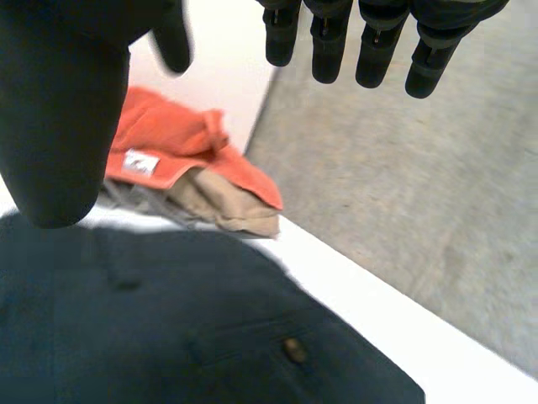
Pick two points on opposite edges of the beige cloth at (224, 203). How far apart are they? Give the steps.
Actual span ≈ 7.6 cm
Opposite edges: (215, 223), (234, 185)
Span in pixels = √((234 - 215)² + (223 - 185)²) = 42 px
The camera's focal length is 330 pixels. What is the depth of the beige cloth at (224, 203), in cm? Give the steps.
Depth = focal length × actual span / span in pixels = 330 × 7.6 / 42 = 59.7 cm
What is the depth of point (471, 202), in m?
0.580
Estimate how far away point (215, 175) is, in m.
0.600
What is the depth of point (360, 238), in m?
0.715
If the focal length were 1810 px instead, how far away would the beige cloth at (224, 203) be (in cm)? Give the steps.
Depth = focal length × actual span / span in pixels = 1810 × 7.6 / 42 = 327.5 cm
